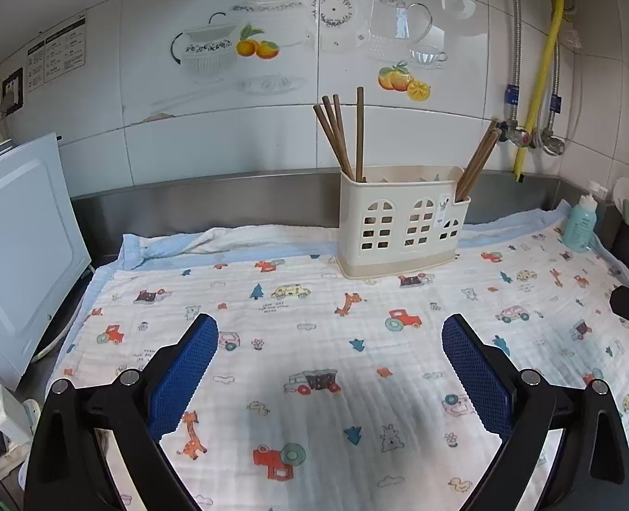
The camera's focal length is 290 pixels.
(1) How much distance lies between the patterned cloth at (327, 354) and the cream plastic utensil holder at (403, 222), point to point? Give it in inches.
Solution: 7.5 inches.
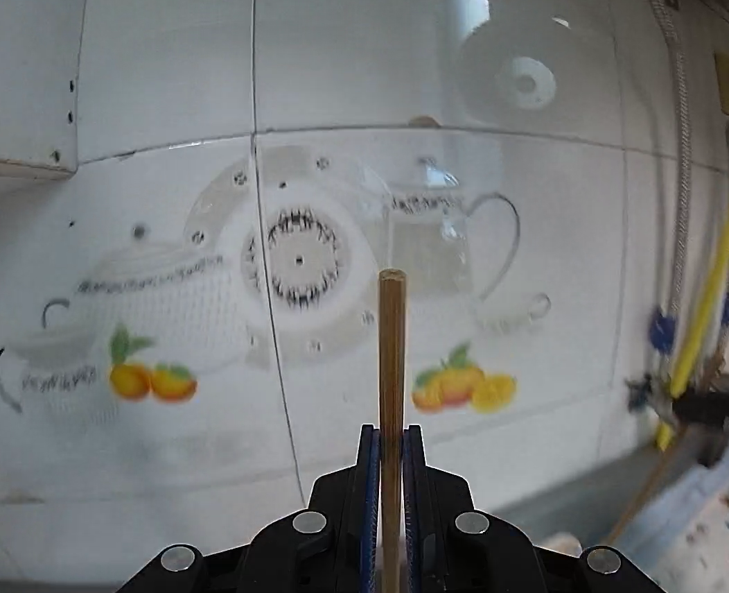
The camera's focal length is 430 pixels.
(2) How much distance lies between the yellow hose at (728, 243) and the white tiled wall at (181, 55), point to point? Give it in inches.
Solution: 20.3 inches.
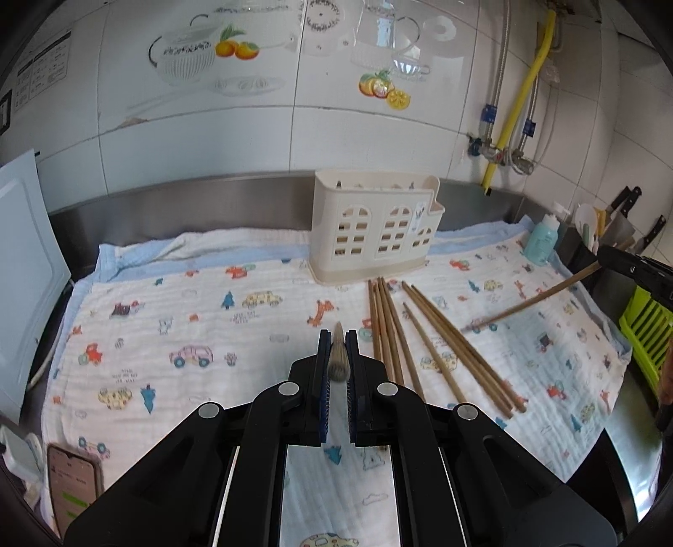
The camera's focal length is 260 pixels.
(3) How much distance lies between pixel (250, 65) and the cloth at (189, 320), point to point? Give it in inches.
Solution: 14.1 inches.
